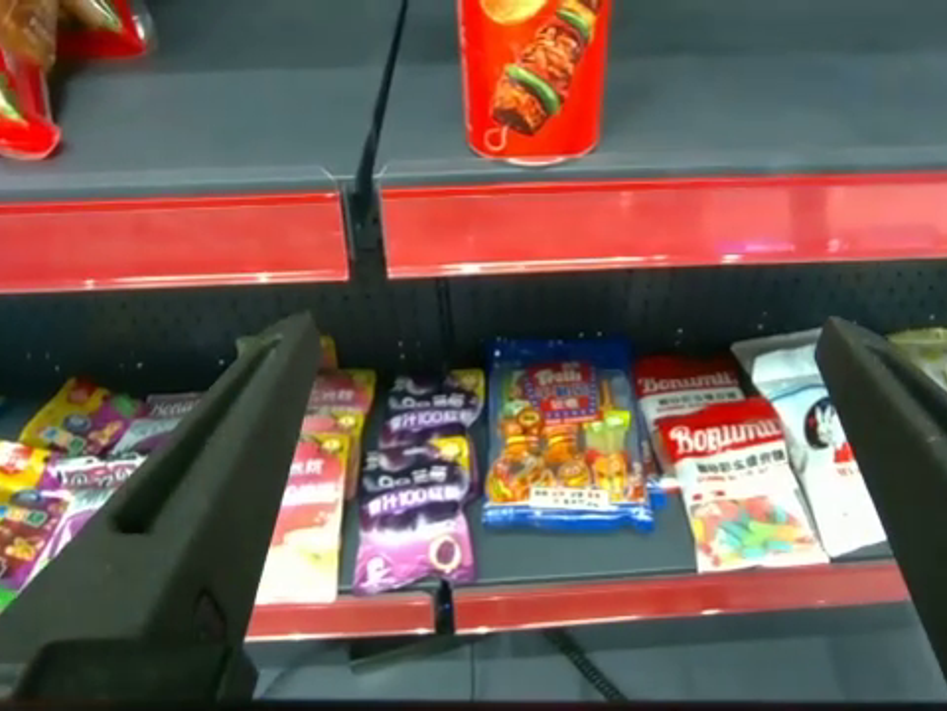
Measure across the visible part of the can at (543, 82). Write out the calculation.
True span: about 6.3 cm
Edges: (464, 82), (604, 82)
Apparent span = 604 - 464 = 140 px
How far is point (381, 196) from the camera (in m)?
0.295
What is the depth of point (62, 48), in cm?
41.6
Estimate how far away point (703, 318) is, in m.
0.773
